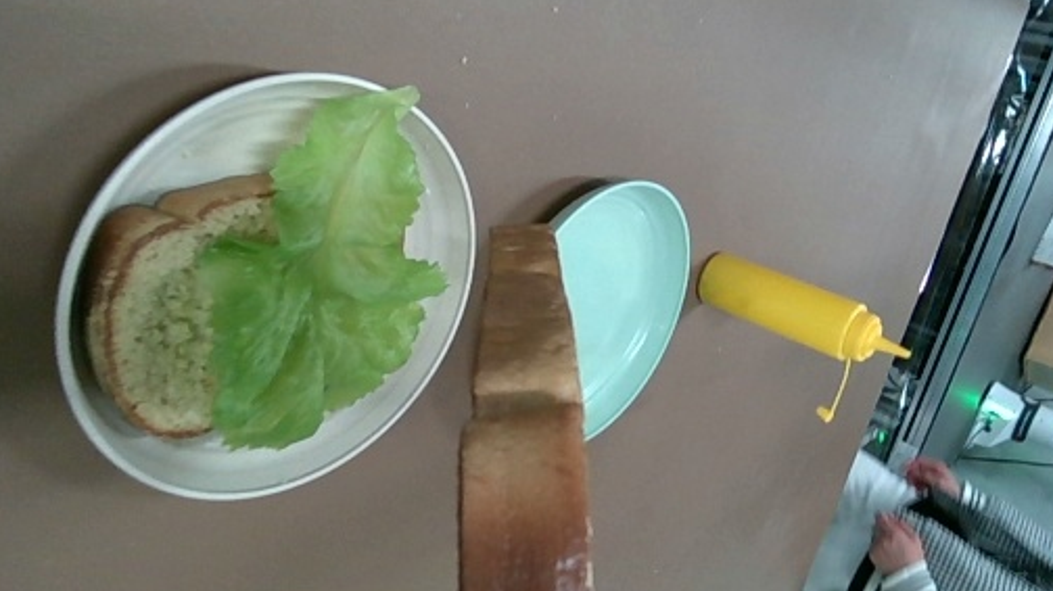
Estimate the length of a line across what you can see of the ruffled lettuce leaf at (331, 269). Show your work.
True size ≈ 8.3 cm
Endpoints: (206, 288), (409, 258)
Size in pixels = √((409 − 206)² + (288 − 258)²) = 205 px
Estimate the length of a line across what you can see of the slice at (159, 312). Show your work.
True size ≈ 9.5 cm
Endpoints: (127, 413), (200, 187)
Size in pixels = √((200 − 127)² + (413 − 187)²) = 237 px
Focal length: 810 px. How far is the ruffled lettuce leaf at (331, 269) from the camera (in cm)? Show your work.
Distance = focal length × true size ÷ size in pixels = 810 × 8.3 ÷ 205 = 32.8 cm
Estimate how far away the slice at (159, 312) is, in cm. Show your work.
Distance = focal length × true size ÷ size in pixels = 810 × 9.5 ÷ 237 = 32.5 cm
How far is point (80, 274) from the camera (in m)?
0.303
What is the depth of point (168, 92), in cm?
31.2
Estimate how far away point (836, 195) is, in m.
0.910
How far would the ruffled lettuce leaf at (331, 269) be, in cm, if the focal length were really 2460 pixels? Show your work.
Distance = focal length × true size ÷ size in pixels = 2460 × 8.3 ÷ 205 = 99.6 cm
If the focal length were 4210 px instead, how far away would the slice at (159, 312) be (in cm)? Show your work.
Distance = focal length × true size ÷ size in pixels = 4210 × 9.5 ÷ 237 = 168.8 cm
